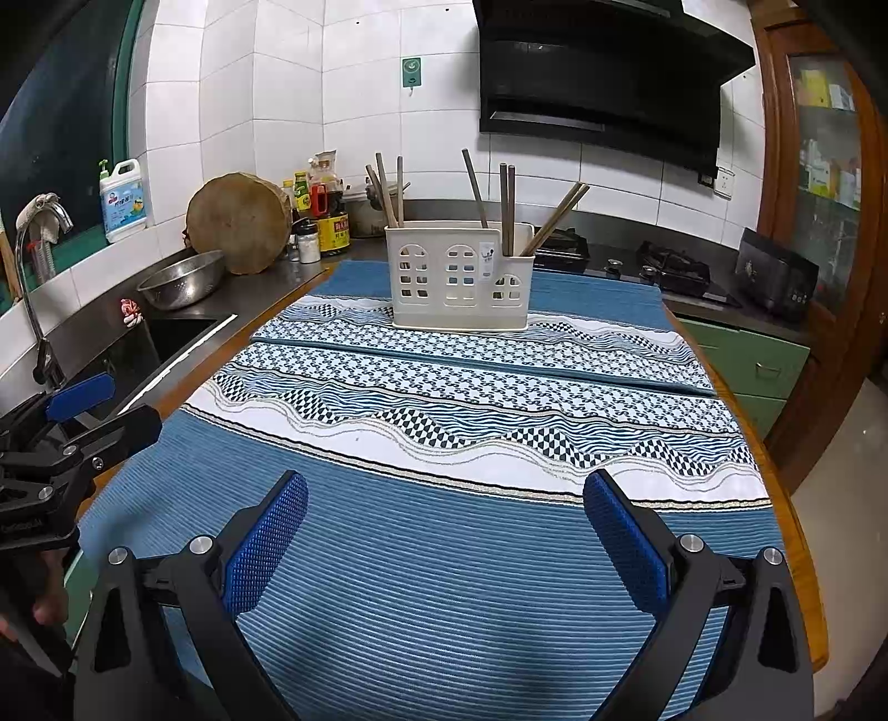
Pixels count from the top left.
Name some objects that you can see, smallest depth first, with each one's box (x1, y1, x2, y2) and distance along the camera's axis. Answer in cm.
1. blue patterned tablecloth: [81, 263, 783, 721], 21.0 cm
2. wooden chopstick: [522, 183, 591, 257], 38.8 cm
3. white plastic basket: [386, 221, 534, 331], 42.5 cm
4. metal bowl: [137, 250, 225, 311], 62.3 cm
5. round wooden cutting board: [186, 172, 292, 275], 73.1 cm
6. black gas stove: [534, 229, 741, 307], 82.4 cm
7. yellow bottle: [294, 171, 311, 216], 90.4 cm

